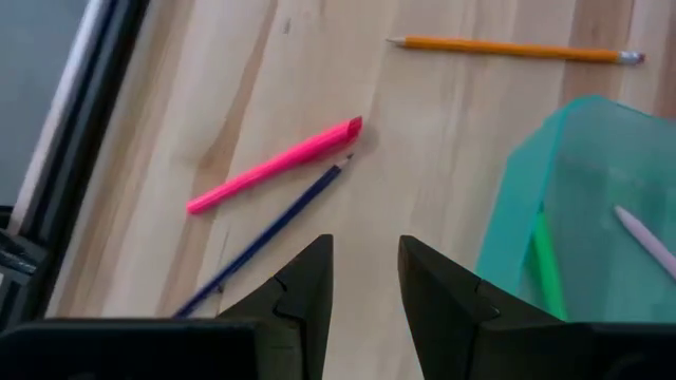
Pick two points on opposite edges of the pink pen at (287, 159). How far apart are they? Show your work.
True size ≈ 13.5 cm
Opposite edges: (187, 208), (361, 125)
Apparent size = sqrt((361 - 187)^2 + (208 - 125)^2) = 193 px
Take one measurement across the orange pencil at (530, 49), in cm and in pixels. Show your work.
True size ≈ 19.5 cm
Opposite edges: (388, 40), (645, 58)
Apparent size = sqrt((645 - 388)^2 + (58 - 40)^2) = 258 px
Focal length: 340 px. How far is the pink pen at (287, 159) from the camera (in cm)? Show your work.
Depth = focal length * true size / apparent size = 340 * 13.5 / 193 = 23.8 cm
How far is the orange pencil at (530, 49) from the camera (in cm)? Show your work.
Depth = focal length * true size / apparent size = 340 * 19.5 / 258 = 25.7 cm
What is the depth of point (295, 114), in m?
0.249
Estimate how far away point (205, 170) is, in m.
0.244
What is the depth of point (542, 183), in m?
0.182
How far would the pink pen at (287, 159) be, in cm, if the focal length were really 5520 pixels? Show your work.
Depth = focal length * true size / apparent size = 5520 * 13.5 / 193 = 386.1 cm
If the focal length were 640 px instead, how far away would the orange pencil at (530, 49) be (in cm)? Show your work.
Depth = focal length * true size / apparent size = 640 * 19.5 / 258 = 48.4 cm
